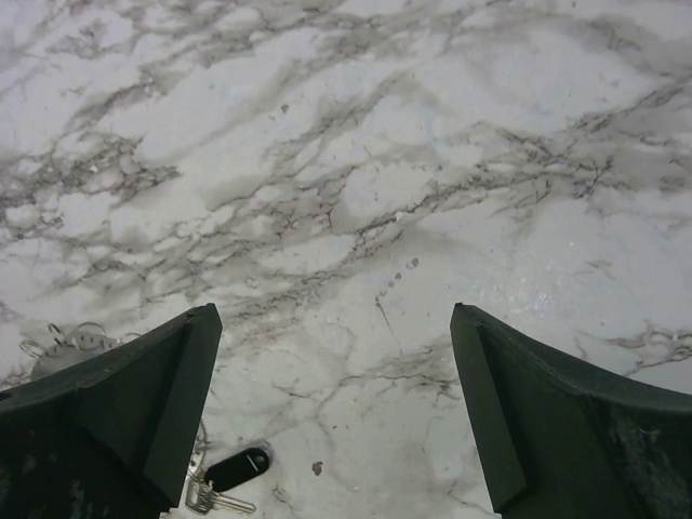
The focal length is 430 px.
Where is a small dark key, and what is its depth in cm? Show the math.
Location: (249, 464)
Edges: (231, 456), (243, 482)
Span in the image = √((243 − 231)² + (482 − 456)²) = 29 px
Real span ≈ 2.1 cm
Depth = focal length × real span / span in the image = 430 × 2.1 / 29 = 31.1 cm
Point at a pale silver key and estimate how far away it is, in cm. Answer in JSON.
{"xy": [202, 500], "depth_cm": 30.4}
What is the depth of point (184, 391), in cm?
11.9
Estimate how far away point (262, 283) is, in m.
0.324
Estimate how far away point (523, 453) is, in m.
0.090
